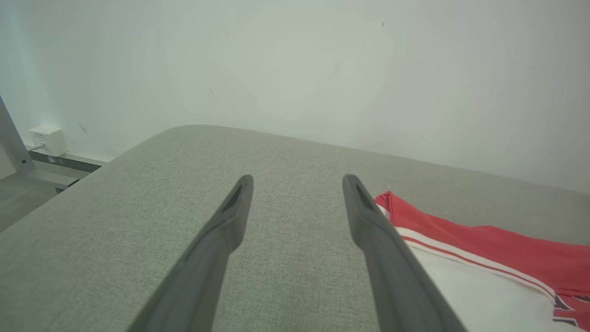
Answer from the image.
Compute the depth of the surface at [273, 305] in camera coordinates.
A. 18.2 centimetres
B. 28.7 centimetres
A

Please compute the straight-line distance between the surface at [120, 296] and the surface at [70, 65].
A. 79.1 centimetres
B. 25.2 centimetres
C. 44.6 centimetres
A

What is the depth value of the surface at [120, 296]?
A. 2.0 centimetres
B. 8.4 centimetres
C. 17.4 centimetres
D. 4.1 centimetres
C

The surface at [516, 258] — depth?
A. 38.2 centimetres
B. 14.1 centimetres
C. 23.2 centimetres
C

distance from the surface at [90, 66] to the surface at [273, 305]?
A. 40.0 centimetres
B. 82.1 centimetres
B

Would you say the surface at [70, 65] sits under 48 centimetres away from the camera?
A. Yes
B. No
B

